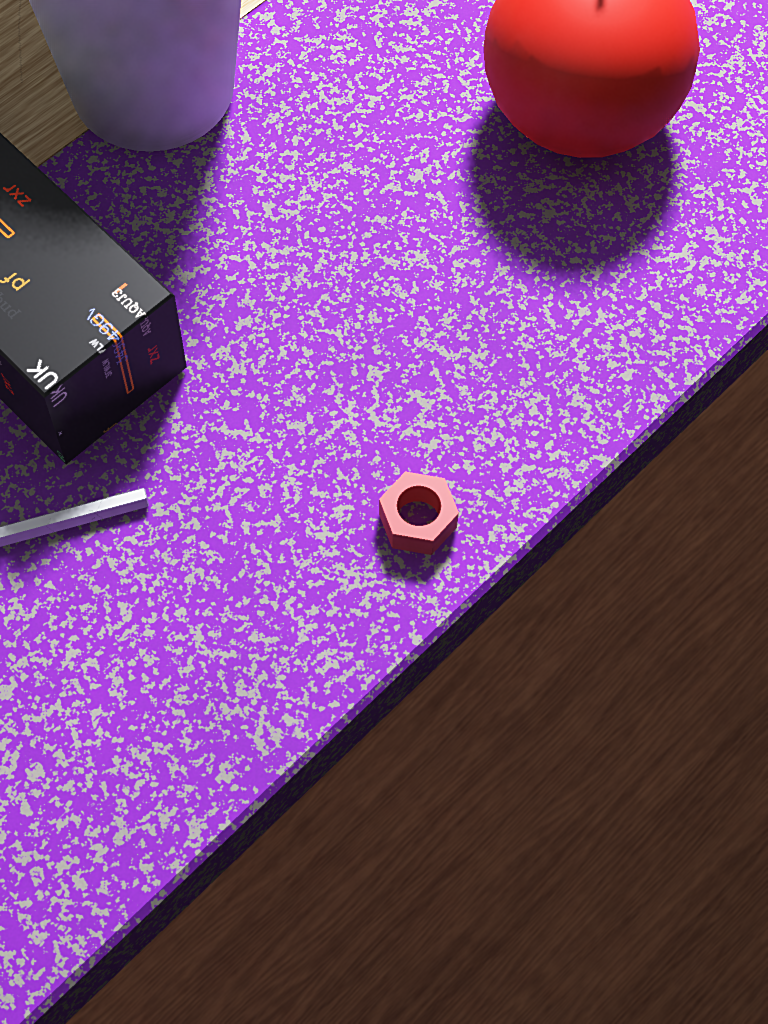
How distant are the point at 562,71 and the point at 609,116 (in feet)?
0.063

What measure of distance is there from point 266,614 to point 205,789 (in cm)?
5.1

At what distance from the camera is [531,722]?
1183 mm

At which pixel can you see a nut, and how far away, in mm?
(420, 492), 506 mm

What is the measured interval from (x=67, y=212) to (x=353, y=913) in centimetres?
71.4

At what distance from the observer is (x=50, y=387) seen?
0.477 metres

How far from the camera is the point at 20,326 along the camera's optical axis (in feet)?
1.591

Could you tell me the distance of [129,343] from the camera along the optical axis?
0.491 metres

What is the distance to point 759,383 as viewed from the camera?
1.292 meters

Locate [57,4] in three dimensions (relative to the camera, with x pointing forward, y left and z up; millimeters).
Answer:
(493, 89, 138)

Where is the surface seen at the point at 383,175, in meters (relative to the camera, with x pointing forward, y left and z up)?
(0.558, 0.000, 0.103)

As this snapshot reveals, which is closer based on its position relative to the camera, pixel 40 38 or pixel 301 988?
pixel 40 38

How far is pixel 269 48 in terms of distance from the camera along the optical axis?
22.73 inches

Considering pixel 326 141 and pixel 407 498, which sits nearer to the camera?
pixel 407 498

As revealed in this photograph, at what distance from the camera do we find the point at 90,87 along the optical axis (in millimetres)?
531

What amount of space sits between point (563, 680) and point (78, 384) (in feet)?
2.467

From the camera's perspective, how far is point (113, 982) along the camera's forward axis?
3.641 ft

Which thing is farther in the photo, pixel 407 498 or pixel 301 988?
pixel 301 988
